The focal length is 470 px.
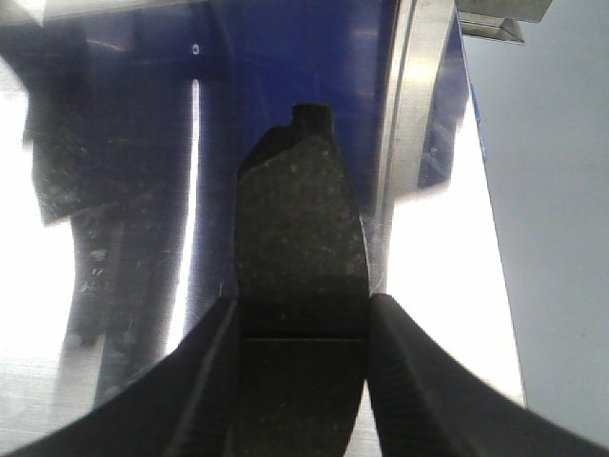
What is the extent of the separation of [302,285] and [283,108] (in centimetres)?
31.1

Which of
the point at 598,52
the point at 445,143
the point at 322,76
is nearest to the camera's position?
the point at 445,143

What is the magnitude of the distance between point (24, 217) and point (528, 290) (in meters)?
1.06

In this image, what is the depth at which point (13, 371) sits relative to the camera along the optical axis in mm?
280

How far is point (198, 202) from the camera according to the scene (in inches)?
13.83

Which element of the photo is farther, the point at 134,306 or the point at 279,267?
the point at 134,306

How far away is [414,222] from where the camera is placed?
1.116ft

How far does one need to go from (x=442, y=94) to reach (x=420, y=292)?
7.57 inches

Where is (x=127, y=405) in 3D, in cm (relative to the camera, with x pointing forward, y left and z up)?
(7.3, 2.7, -3.0)

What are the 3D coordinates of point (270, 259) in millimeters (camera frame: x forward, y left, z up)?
(120, 8, -12)

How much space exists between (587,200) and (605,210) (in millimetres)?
48

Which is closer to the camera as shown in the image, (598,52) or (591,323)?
(591,323)

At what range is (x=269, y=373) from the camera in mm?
120

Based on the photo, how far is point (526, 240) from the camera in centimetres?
114.4

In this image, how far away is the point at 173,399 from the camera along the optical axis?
2.92 inches

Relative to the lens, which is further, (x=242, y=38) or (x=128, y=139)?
(x=242, y=38)

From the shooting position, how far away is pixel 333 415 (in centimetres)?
12.1

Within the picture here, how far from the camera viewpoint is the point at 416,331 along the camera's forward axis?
0.323ft

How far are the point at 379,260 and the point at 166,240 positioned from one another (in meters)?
0.15

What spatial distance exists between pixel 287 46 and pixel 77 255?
0.27m

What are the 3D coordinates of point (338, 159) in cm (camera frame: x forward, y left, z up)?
(12.1, -0.9, 1.3)

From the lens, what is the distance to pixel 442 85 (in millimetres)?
421

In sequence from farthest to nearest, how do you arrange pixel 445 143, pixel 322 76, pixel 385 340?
pixel 322 76 > pixel 445 143 > pixel 385 340
